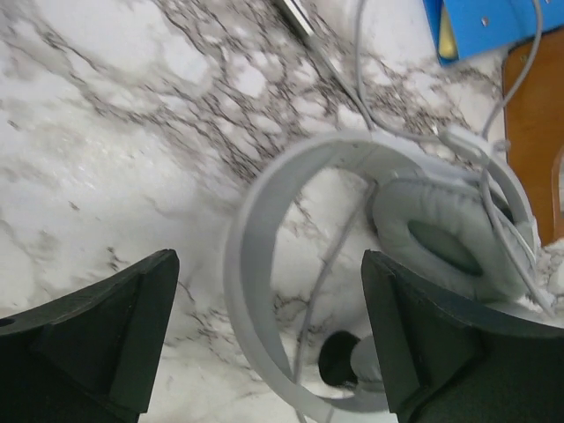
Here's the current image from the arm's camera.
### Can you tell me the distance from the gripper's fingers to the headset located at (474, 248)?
0.134 meters

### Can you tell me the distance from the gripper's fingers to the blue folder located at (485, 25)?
0.297 meters

